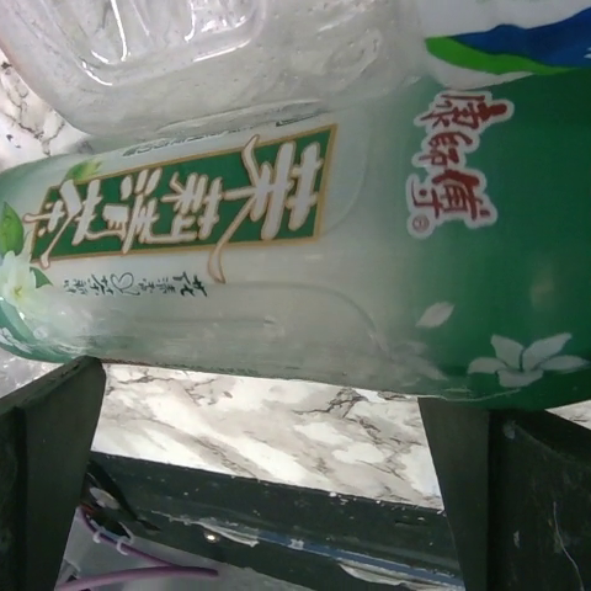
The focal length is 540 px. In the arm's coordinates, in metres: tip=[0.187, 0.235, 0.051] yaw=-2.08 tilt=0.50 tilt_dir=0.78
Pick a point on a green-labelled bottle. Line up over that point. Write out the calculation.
Green-labelled bottle: at (309, 259)
Spot straight below the gripper: (317, 280)
Gap right in the image ≈ 0.024 m
Gap up in the image ≈ 0.060 m
Image right, in the arm's axes = (cos(yaw), sin(yaw)) = (cos(-2.08), sin(-2.08)) = (-0.487, -0.873)
Image up, in the arm's axes = (-sin(yaw), cos(yaw)) = (0.873, -0.487)
Move = gap right × image right + gap up × image up = 0.024 × (-0.487, -0.873) + 0.060 × (0.873, -0.487) = (0.041, -0.050) m
Target = tip + move = (0.187, 0.235) + (0.041, -0.050) = (0.228, 0.185) m
Distance to move = √(0.041² + (-0.050)²) = 0.065 m
Lined up before moving (within 0.02 m)? 0.065 ≥ 0.02, so no
